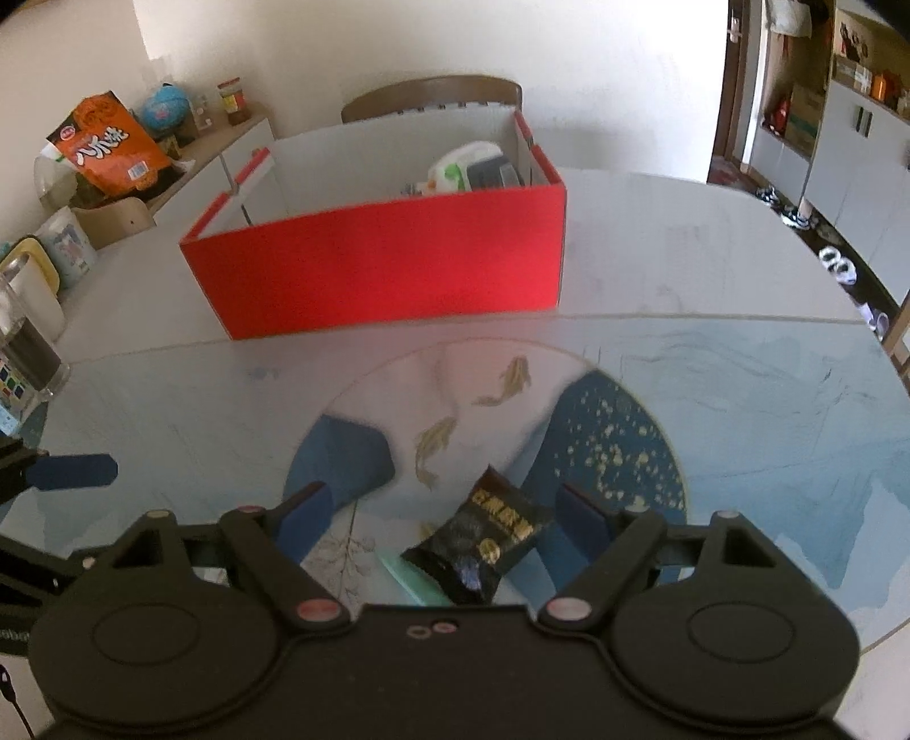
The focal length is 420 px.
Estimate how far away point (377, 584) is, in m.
0.21
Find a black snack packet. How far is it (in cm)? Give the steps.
Location: (484, 535)
Opposite edges: (439, 586), (523, 492)
Apparent size = √((523 - 439)² + (586 - 492)²) = 126 px
Physical size ≈ 6.2 cm
Depth = focal length · physical size / apparent size = 420 · 6.2 / 126 = 20.7 cm
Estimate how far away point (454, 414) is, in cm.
27.4
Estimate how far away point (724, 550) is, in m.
0.07
